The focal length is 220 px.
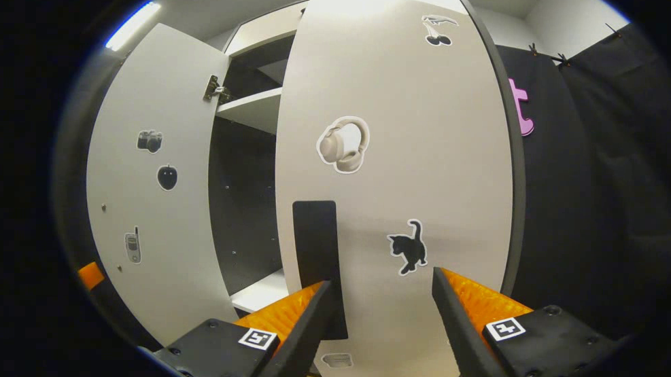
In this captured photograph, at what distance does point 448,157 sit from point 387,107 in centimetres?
8.7

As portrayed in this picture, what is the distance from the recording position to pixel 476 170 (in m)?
0.190

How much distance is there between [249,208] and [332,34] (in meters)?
0.460

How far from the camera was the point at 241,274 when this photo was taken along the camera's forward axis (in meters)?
0.461

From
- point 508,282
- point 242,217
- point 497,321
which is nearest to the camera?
point 497,321

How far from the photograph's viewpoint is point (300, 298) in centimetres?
12.5

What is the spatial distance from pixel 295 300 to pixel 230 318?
1.446 ft

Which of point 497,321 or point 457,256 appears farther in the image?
point 457,256

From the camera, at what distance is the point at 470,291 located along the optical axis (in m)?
0.099

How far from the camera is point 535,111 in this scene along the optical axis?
1.807 feet

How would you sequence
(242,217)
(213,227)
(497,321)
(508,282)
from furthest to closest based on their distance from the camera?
(242,217), (213,227), (508,282), (497,321)

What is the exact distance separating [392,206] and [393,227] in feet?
0.080

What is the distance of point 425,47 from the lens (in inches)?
7.70

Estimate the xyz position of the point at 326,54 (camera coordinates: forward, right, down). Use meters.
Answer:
(0.214, -0.019, -0.179)

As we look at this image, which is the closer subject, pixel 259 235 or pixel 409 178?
pixel 409 178

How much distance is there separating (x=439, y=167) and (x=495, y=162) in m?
0.067

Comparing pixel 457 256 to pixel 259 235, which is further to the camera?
pixel 259 235

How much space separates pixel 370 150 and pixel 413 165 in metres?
0.046

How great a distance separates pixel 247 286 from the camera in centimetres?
47.5

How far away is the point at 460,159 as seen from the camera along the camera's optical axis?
193 millimetres

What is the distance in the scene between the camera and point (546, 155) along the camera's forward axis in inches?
21.25

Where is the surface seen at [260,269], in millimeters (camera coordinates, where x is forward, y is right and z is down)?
(534, -214, 246)

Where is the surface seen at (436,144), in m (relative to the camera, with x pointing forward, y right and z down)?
(0.198, 0.101, -0.051)
